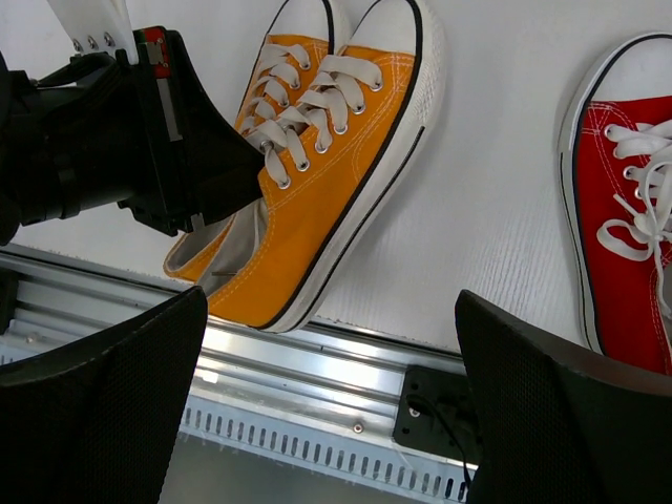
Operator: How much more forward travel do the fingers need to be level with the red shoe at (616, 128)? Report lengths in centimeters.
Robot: 16.9
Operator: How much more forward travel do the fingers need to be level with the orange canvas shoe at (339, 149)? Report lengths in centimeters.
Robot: 13.0
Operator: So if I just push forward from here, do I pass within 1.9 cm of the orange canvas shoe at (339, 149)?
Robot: No.
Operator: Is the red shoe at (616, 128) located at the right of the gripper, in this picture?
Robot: Yes.
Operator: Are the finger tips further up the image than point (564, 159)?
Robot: No.
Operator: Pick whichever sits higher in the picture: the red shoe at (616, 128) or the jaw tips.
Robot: The red shoe at (616, 128).
